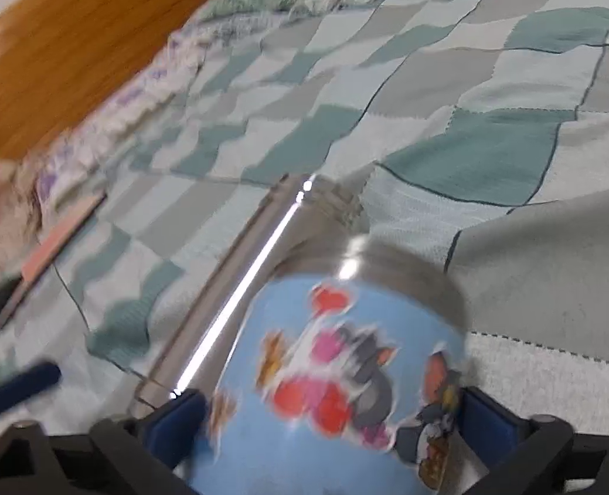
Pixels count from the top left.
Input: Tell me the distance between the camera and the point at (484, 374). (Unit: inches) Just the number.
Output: 6.3
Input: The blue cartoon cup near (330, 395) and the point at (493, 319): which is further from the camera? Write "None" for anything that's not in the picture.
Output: point at (493, 319)
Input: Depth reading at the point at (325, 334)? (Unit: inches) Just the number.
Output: 4.0
